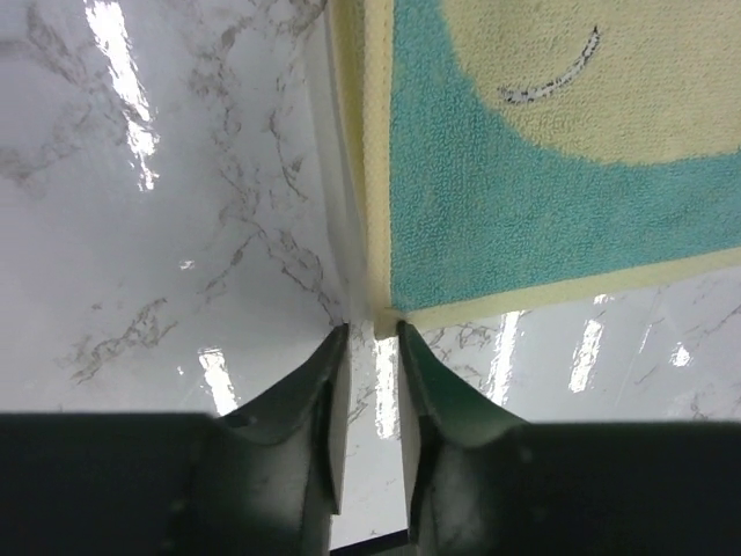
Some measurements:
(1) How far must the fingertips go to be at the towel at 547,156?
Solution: 3.0 in
